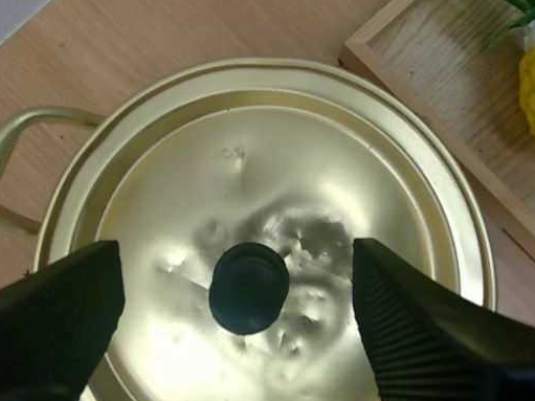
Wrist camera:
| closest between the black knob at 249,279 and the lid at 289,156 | the black knob |
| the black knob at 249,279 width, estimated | 2.4 centimeters |
